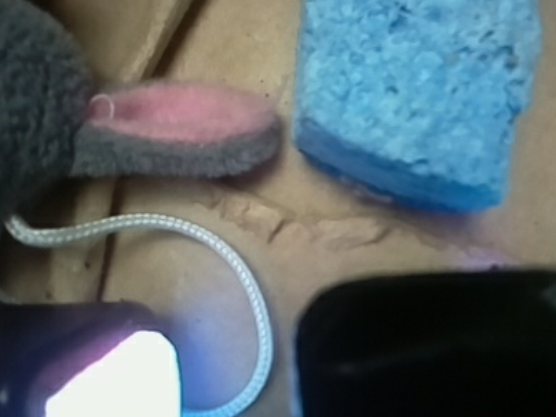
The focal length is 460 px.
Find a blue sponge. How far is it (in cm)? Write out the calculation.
Pixel: (420, 33)
Opposite edges: (304, 12), (540, 28)
Apparent size = √((540 − 304)² + (28 − 12)²) = 237 px
True size ≈ 2.6 cm
Depth = focal length × true size / apparent size = 460 × 2.6 / 237 = 5.0 cm
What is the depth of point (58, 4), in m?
0.071
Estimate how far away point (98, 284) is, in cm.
6.6
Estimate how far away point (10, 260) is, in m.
0.067
